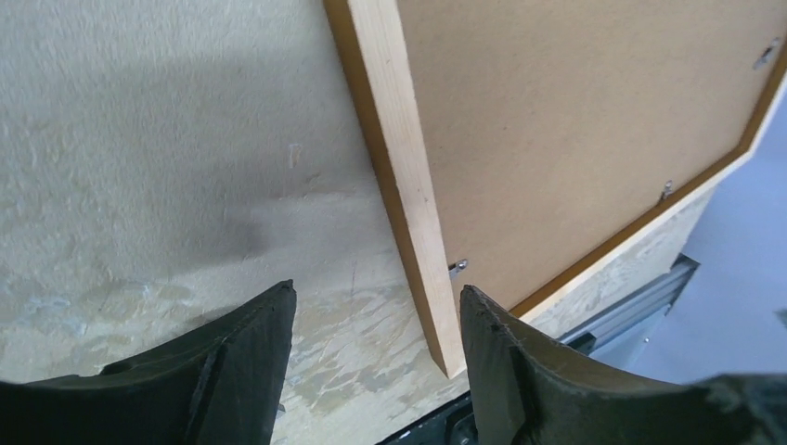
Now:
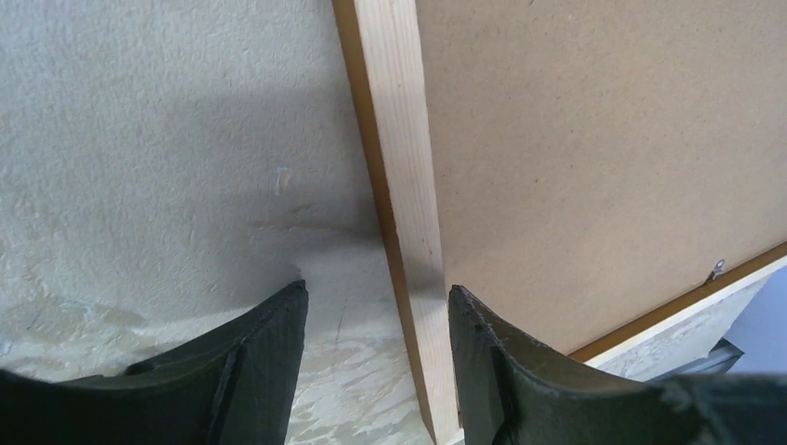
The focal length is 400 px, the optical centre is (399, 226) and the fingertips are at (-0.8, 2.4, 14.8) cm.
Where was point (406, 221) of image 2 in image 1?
[404, 175]
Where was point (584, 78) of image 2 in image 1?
[533, 36]
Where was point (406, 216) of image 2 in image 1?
[403, 171]
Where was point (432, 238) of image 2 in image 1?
[426, 188]
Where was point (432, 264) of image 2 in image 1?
[427, 210]
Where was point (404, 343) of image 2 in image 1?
[409, 288]
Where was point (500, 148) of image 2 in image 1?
[471, 106]
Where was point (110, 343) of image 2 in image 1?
[166, 316]
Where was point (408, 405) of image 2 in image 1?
[418, 345]
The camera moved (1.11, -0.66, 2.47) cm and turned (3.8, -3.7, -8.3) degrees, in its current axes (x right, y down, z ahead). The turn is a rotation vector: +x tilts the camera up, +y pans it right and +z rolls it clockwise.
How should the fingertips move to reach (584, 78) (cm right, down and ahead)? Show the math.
In image 1: (533, 36)
Lens distortion: small
Corrected for the turn = (533, 36) rotated by (-3.8, 3.7, 8.3) degrees = (583, 86)
Disparity in y = 86 - 78 = 8 px, too small to triangulate
Depth by eye ~ 13.8 cm
Right of the camera = (x - centre x) * depth / focal length = (584 - 399) * 13.8 / 400 = 6.4 cm
Down from the camera = (y - centre y) * depth / focal length = (78 - 226) * 13.8 / 400 = -5.1 cm
Offset = (right, down, depth) - fingertips = (6.4, -5.1, 13.8) - (-0.8, 2.4, 14.8) = (7.2, -7.5, -1.0) cm
Would closing now pinch that exact spot? no
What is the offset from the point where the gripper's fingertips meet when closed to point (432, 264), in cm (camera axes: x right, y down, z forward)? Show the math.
In image 1: (427, 210)
Lens distortion: small
Corrected for the turn = (427, 210) rotated by (-3.8, 3.7, 8.3) degrees = (453, 243)
Disparity in x = 453 - 432 = 21 px
Pixels from centre = 453 - 399 = 54 px
Depth = (focal length * move right - pixels from centre * move ahead) / disparity = (400 * 1.11 - 54 * 2.47) / 21 = (444 - 133.38) / 21 = 310.62 / 21 = 14.8 cm
Right of the camera = (x - centre x) * depth / focal length = (432 - 399) * 14.8 / 400 = 1.2 cm
Down from the camera = (y - centre y) * depth / focal length = (264 - 226) * 14.8 / 400 = 1.4 cm
Offset = (right, down, depth) - fingertips = (1.2, 1.4, 14.8) - (-0.8, 2.4, 14.8) = (2.0, -1.0, 0.0) cm
Would closing now pinch that exact spot? maybe
